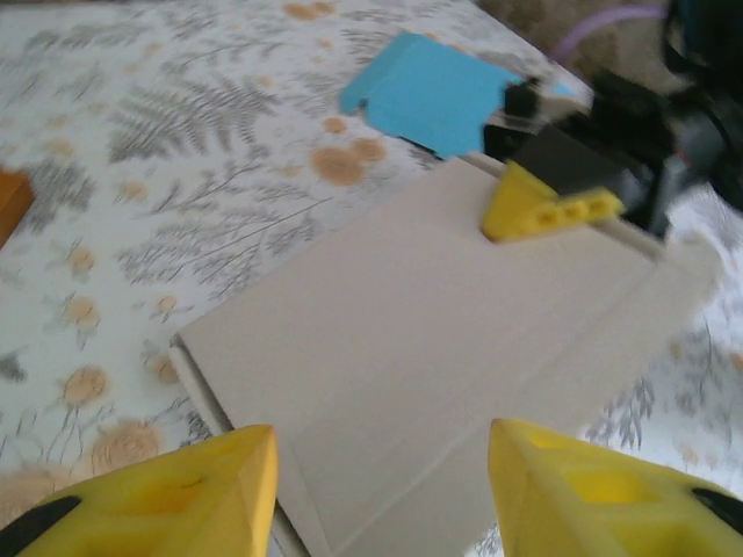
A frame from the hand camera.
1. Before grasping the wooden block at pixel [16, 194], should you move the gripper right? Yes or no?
No.
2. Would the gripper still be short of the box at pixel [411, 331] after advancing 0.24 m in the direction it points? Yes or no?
No.
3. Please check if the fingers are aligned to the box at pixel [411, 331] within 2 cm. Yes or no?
No.
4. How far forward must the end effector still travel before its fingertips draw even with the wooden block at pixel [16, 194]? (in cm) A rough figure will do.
Around 18 cm.
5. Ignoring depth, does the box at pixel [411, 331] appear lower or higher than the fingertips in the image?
Higher.
